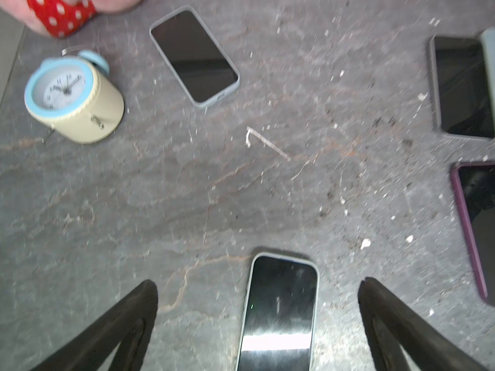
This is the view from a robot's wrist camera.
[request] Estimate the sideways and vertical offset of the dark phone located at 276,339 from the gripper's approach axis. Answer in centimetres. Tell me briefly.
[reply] The gripper should go 2 centimetres right and 15 centimetres down.
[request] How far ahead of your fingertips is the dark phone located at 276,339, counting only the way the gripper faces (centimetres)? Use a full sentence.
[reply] Counting only the direction the gripper points, the dark phone located at 276,339 is ahead of the jaw tips by 6 centimetres.
